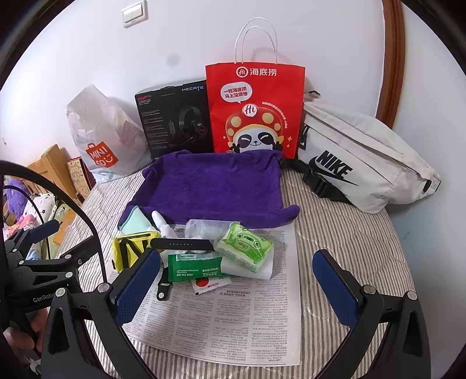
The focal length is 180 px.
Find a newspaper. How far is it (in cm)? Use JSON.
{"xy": [248, 321], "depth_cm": 22.1}
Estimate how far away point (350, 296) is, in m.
0.061
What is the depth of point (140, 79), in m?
0.412
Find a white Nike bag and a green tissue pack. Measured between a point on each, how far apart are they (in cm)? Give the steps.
White Nike bag: at (347, 147), depth ≈ 33.0 cm
Green tissue pack: at (240, 245), depth ≈ 25.7 cm
Offset across the image ≈ 29.8 cm
Depth offset = 33.0 - 25.7 = 7.3 cm
Total distance = √(offset across the image² + depth offset²) = √(29.8² + 7.3²) = 30.7 cm
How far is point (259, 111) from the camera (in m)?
0.394
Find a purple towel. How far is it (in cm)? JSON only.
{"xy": [185, 186], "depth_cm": 44.0}
